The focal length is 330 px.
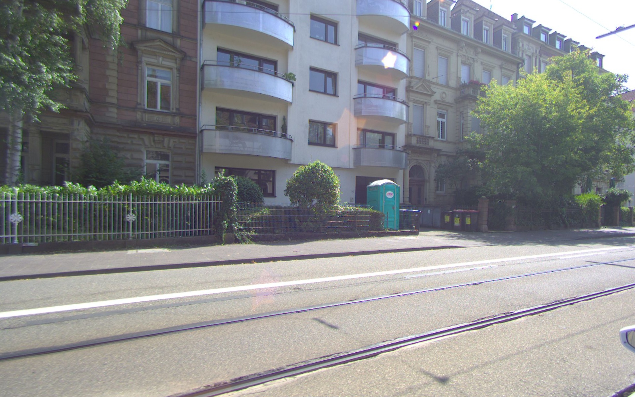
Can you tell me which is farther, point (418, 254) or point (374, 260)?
point (418, 254)

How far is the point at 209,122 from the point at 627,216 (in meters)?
31.5

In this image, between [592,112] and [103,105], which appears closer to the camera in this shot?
[103,105]

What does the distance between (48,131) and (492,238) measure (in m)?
18.7

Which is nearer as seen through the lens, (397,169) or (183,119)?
(183,119)

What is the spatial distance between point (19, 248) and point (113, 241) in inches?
77.1

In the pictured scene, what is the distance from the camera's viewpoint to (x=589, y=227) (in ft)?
67.1

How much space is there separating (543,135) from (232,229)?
1805cm

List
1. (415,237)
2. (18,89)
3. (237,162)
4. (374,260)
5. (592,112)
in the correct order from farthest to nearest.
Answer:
(592,112) → (237,162) → (415,237) → (18,89) → (374,260)

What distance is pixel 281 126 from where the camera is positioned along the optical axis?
57.6ft

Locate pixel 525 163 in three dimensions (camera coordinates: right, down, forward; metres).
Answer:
(12.73, -2.24, 20.20)

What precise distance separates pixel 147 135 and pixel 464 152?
799 inches

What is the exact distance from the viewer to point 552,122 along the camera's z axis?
18.2 meters

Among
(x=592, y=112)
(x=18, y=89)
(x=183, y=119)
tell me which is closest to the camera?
(x=18, y=89)

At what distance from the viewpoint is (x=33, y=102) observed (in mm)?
10060

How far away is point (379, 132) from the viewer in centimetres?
2138

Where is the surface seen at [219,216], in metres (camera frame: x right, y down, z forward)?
(-3.21, 0.48, 10.38)

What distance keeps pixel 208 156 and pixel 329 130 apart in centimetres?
730

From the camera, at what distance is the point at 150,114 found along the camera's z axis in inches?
578

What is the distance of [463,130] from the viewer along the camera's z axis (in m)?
23.8

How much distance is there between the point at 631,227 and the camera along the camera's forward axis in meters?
22.6

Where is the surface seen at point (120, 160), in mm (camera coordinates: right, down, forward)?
(-7828, -1537, 12797)

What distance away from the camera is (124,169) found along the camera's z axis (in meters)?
14.1
